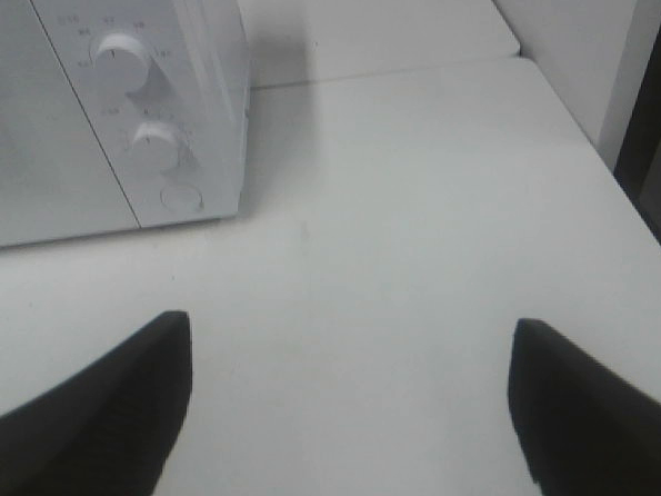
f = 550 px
- the round button at (122, 59) sideways distance from gripper: 151mm to the left.
- the white dial at (159, 142) left/right of gripper: Left.
- remaining TCP advance to the white dial at (159, 142): 321mm.
- axial distance tip to the round button at (122, 59): 291mm.
